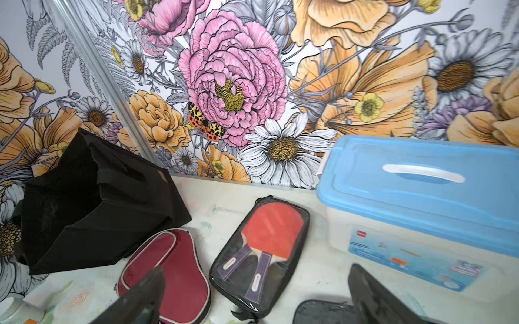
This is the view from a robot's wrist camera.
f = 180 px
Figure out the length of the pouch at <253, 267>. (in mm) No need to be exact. 274 mm
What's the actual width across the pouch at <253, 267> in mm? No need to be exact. 174 mm
